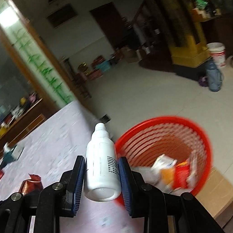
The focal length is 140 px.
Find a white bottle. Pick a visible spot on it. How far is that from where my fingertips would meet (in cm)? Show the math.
Where the fingertips would meet: at (101, 162), depth ~ 12.9 cm
White bottle: at (101, 166), depth ~ 10.4 cm
Forward = object depth - fingertip depth = 10.4 - 12.9 = -2.5 cm
Right of the fingertips ~ 0.0 cm
Down from the fingertips ~ -0.3 cm
Straight-line distance = sqrt(forward**2 + right**2 + down**2) = sqrt((-2.5)**2 + 0.0**2 + (-0.3)**2) = 2.5 cm
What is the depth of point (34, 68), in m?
1.18
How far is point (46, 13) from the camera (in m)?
3.25
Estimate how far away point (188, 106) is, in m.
1.32
